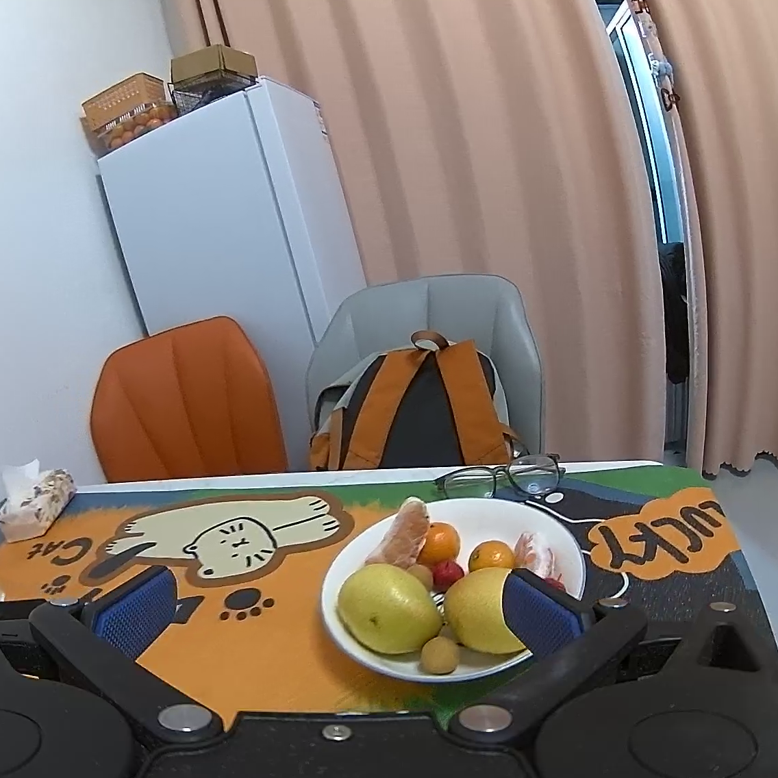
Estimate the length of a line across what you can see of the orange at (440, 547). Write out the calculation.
True span ≈ 3.6 cm
Endpoints: (434, 564), (449, 524)
Span in the image = √((449 − 434)² + (564 − 524)²) = 43 px
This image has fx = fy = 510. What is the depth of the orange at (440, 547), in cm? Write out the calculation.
Depth = focal length × true span / span in the image = 510 × 3.6 / 43 = 42.7 cm
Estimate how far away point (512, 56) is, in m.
1.091
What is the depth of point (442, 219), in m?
1.410
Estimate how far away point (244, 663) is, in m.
0.390
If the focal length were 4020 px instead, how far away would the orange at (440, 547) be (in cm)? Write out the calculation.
Depth = focal length × true span / span in the image = 4020 × 3.6 / 43 = 336.6 cm
